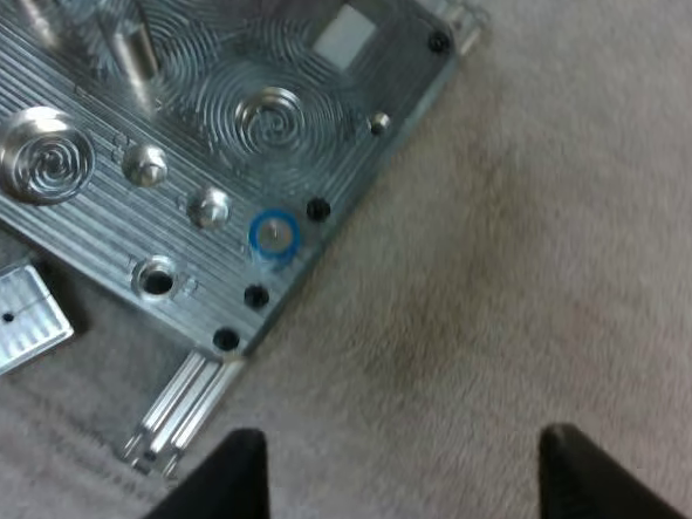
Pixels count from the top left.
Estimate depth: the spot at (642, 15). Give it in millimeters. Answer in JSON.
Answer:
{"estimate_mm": 402}
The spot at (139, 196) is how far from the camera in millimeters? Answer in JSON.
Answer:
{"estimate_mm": 293}
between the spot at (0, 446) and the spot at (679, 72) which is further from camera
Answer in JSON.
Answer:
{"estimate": "spot at (679, 72)"}
